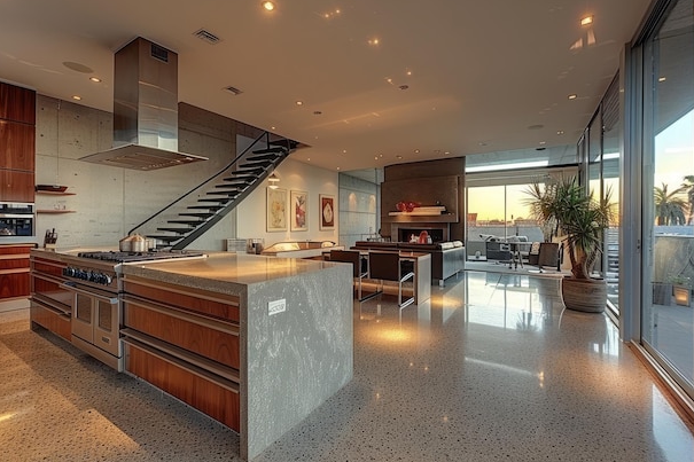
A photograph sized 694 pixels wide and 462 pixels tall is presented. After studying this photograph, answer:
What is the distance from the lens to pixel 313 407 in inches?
88.1

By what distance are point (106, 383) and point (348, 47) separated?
391 centimetres

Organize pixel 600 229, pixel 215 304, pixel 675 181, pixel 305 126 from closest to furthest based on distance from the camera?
pixel 215 304 → pixel 675 181 → pixel 600 229 → pixel 305 126

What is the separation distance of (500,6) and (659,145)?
6.39 feet

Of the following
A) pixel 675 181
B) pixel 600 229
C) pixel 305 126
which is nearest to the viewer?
pixel 675 181

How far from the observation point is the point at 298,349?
2.10 metres

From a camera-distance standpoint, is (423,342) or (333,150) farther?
(333,150)

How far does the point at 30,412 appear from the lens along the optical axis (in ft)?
7.30

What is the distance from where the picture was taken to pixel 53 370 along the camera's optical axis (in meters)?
2.85

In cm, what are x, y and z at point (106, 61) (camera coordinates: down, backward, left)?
(-206, -407, 292)

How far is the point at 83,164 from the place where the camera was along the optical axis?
19.0 ft

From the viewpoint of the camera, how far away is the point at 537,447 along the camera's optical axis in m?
1.86

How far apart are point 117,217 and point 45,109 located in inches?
78.0

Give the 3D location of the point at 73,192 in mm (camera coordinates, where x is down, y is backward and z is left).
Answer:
(-663, -5720, 4647)

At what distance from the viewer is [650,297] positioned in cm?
332

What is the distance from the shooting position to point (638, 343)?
342 cm

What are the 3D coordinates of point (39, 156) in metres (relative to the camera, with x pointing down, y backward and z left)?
(-1.18, -5.31, 4.86)

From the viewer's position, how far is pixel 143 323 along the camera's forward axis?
242cm

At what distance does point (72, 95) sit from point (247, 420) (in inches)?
236

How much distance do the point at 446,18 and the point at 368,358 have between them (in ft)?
10.8

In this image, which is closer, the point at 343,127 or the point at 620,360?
the point at 620,360

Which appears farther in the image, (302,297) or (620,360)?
(620,360)

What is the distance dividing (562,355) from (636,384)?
61cm
